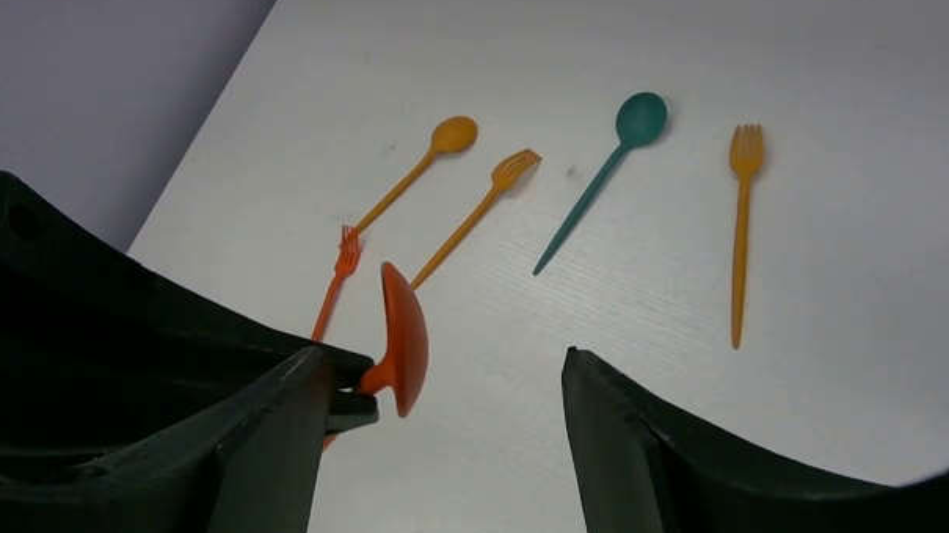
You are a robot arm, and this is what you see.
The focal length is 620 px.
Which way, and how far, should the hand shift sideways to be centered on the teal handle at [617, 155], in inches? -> Right: 5.5 in.
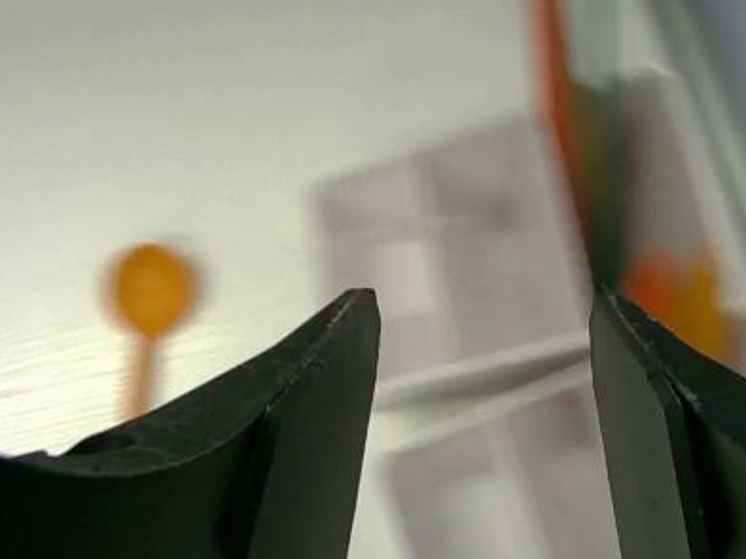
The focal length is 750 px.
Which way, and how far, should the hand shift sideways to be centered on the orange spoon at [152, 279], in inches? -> Left: 6.3 in.
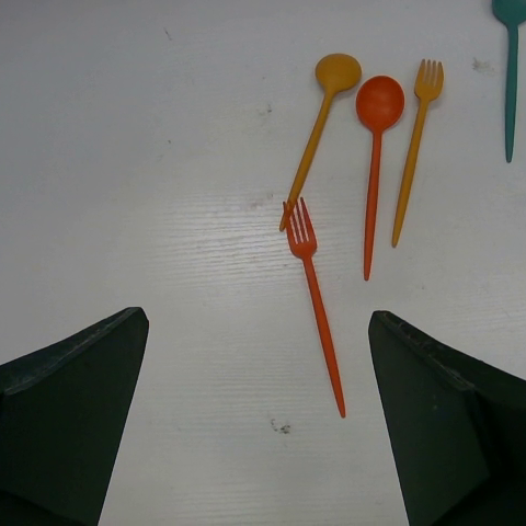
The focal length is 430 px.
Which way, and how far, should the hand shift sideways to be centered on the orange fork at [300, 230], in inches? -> Right: 1.1 in.
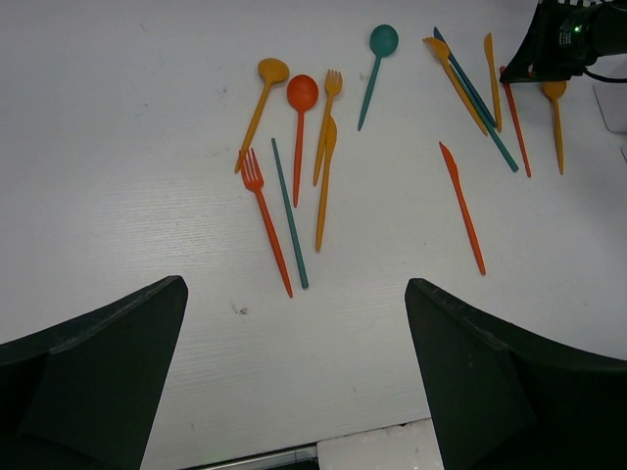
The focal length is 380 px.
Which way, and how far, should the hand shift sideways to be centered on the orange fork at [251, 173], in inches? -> Left: 2.5 in.
